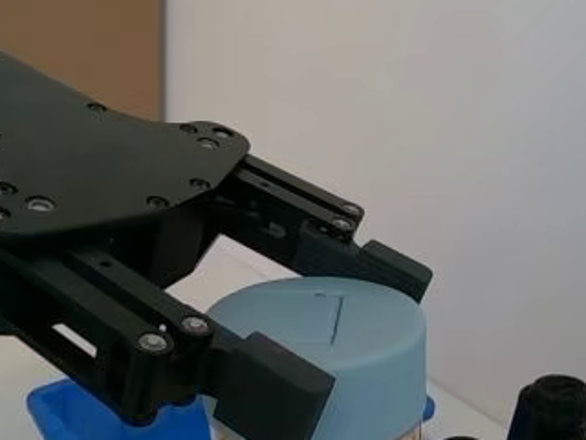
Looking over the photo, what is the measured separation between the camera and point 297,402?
124 millimetres

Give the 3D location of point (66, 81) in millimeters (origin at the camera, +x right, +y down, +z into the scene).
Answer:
(-255, -154, 823)

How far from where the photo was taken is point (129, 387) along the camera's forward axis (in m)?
0.126

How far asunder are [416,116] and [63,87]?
18.09 inches

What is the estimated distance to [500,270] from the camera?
58.3 centimetres

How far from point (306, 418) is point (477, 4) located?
49.5 centimetres

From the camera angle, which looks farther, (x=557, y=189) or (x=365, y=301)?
(x=557, y=189)

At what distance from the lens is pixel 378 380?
13.8 centimetres

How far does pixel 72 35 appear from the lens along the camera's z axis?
80.9 cm

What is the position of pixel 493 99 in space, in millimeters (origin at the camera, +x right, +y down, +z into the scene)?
(151, -89, 564)

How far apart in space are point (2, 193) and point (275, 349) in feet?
0.210

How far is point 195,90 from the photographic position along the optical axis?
33.92 inches

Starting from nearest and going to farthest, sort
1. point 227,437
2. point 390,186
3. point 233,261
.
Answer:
point 227,437 < point 390,186 < point 233,261

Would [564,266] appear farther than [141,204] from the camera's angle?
Yes

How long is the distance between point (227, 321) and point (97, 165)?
0.046 metres

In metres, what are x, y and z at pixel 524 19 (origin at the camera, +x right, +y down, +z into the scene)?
(0.163, -0.140, 0.534)

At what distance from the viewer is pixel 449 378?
0.647m

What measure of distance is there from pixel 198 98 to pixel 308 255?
702mm

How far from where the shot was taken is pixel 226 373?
0.429 feet

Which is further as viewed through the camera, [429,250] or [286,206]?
[429,250]

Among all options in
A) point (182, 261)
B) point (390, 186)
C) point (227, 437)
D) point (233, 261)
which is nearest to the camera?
point (227, 437)

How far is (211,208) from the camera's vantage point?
185 millimetres
